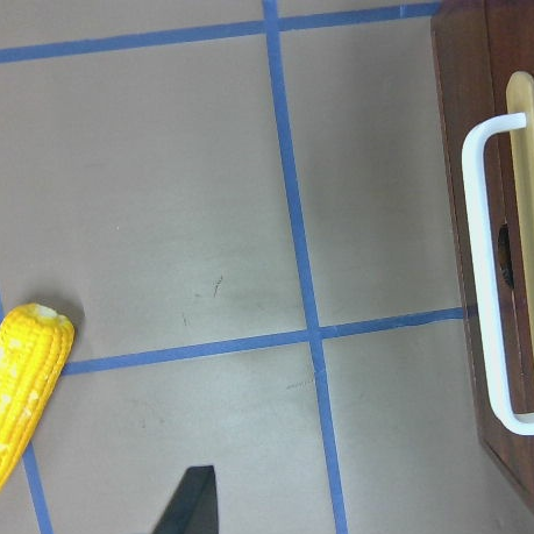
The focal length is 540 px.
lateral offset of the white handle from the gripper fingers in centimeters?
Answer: Right: 8.4 cm
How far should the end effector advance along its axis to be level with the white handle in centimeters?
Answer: 11.8 cm
